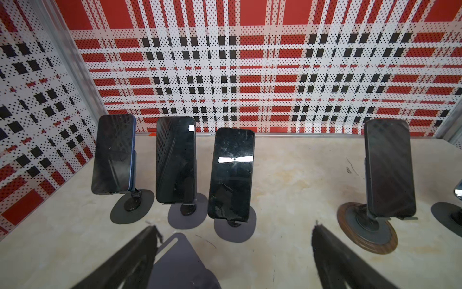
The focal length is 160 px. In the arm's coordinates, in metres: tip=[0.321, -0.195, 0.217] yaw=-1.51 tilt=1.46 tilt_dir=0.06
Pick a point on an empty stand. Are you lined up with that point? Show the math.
Empty stand: pixel (175, 265)
Going straight down, the gripper lands: below the image
Offset right in the image ≈ -0.067 m
Offset up in the image ≈ 0.034 m
Image right, in the arm's axes = (cos(yaw), sin(yaw)) = (cos(-1.51), sin(-1.51)) = (0.061, -0.998)
Image up, in the arm's axes = (-sin(yaw), cos(yaw)) = (0.998, 0.061)
Move = offset right * image right + offset up * image up = -0.067 * (0.061, -0.998) + 0.034 * (0.998, 0.061) = (0.030, 0.069) m
Target = tip + move = (0.321, -0.195) + (0.030, 0.069) = (0.351, -0.126) m
Length of the move = sqrt(0.030^2 + 0.069^2) = 0.075 m
Lined up (within 0.02 m)? 0.075 >= 0.02, so no
